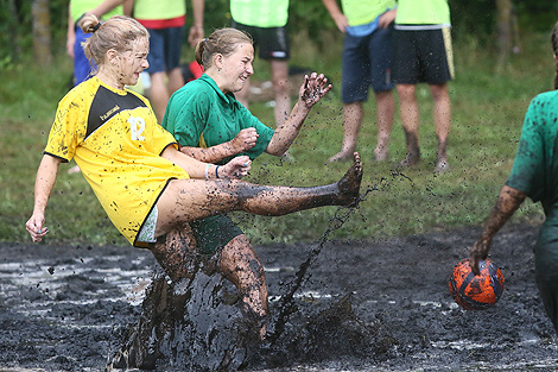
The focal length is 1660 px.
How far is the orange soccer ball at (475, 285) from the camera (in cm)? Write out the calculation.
Edges: (448, 284), (503, 284)
Real size ~ 31.5 cm
Size in pixels = 503 - 448 = 55 px
Distance = focal length * real size / size in pixels = 1660 * 31.5 / 55 = 950.7 cm
